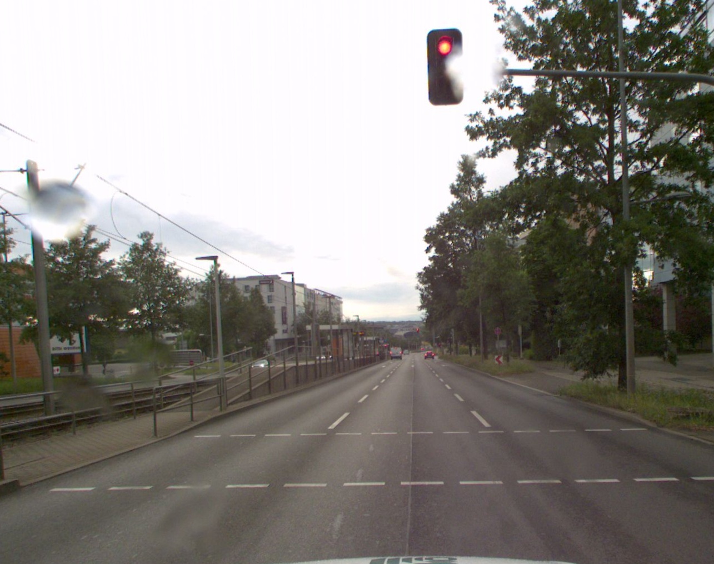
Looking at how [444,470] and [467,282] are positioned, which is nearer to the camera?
[444,470]

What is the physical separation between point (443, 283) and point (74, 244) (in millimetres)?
28277

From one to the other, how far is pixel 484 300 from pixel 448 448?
99.9ft

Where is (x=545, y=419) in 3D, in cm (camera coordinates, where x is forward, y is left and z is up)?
(1155, -429, -304)

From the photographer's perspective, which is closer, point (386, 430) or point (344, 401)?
point (386, 430)

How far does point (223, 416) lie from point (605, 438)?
29.6ft

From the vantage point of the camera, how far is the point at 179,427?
11.6m

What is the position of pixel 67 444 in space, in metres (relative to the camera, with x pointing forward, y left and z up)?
(9.96, 5.18, -2.94)

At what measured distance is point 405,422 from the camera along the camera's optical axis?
11585 millimetres

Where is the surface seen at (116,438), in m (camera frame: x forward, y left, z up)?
(10.68, 4.63, -3.03)

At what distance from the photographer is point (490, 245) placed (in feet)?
121

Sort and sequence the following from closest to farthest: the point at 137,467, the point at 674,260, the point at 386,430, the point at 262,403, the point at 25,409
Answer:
the point at 137,467 < the point at 386,430 < the point at 674,260 < the point at 262,403 < the point at 25,409

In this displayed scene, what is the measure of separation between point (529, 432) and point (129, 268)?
166 ft

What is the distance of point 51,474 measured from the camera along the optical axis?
7447 millimetres

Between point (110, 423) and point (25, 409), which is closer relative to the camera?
point (110, 423)

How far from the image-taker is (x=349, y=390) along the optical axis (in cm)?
2267

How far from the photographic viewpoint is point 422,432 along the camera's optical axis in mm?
10108

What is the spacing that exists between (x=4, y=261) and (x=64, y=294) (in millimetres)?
4299

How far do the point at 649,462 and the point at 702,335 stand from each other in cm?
5303

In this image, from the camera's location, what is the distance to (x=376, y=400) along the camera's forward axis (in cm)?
1727

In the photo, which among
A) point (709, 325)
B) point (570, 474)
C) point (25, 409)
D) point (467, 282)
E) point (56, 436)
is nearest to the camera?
point (570, 474)

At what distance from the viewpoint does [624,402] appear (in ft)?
40.2

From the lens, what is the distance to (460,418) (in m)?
12.0
